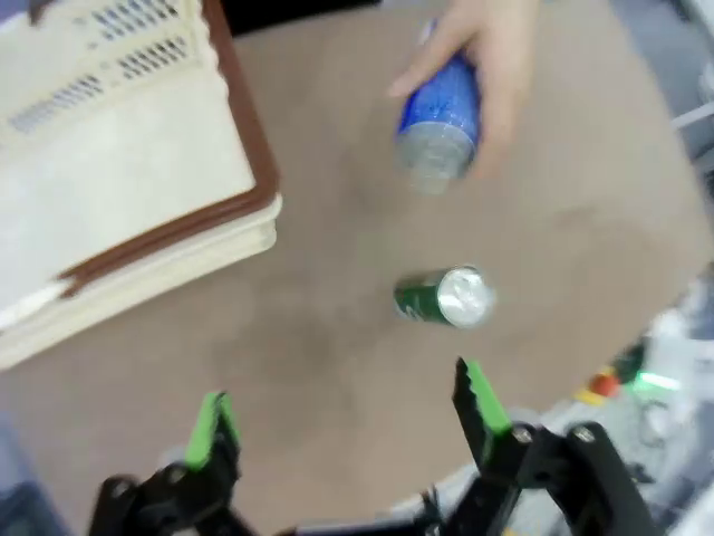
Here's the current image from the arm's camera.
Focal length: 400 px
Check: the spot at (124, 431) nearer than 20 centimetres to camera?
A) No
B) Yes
A) No
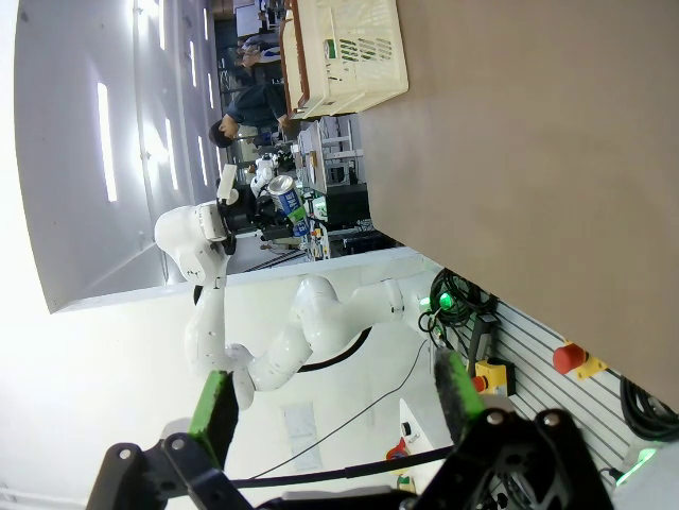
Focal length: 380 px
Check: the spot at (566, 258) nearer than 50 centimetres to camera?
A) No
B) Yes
B) Yes
